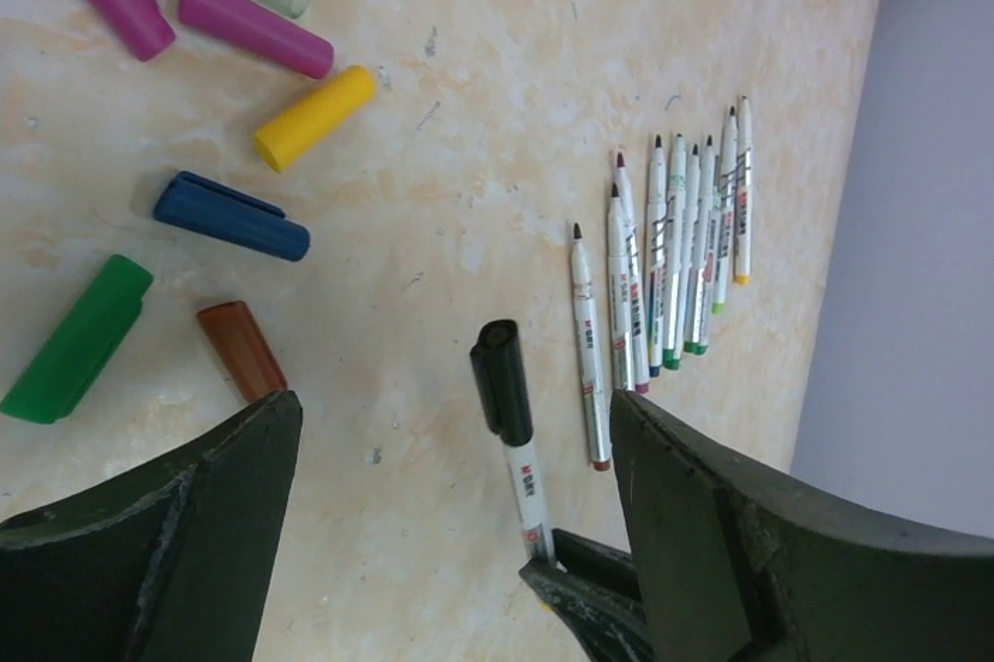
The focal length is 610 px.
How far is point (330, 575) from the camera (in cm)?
21.1
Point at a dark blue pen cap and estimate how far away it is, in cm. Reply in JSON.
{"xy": [202, 208], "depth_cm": 15.1}
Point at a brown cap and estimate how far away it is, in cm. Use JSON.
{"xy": [228, 323], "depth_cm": 16.1}
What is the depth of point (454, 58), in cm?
21.8
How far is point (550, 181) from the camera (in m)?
0.269
